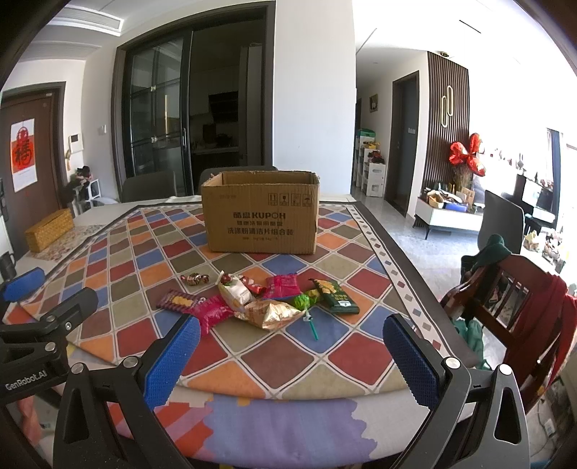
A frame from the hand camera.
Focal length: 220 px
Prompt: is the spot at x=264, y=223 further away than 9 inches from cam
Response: Yes.

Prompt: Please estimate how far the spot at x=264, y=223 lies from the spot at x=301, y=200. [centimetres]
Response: Approximately 8.6 centimetres.

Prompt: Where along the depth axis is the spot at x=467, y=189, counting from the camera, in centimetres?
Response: Approximately 201.4 centimetres.

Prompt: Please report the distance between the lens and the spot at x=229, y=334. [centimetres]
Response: Approximately 28.0 centimetres.

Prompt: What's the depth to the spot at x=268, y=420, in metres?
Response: Approximately 0.176 metres.

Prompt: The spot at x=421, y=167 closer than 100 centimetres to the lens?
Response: No.

